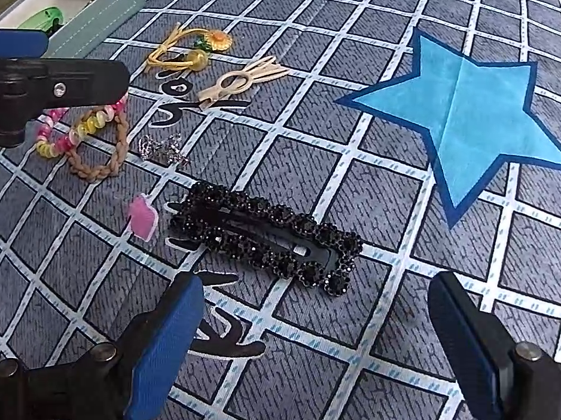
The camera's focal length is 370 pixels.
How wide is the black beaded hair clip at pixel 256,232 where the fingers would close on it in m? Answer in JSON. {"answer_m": 0.027}
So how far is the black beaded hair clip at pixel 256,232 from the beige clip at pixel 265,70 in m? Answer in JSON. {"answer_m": 0.103}
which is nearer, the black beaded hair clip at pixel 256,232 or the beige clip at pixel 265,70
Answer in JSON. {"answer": "black beaded hair clip"}
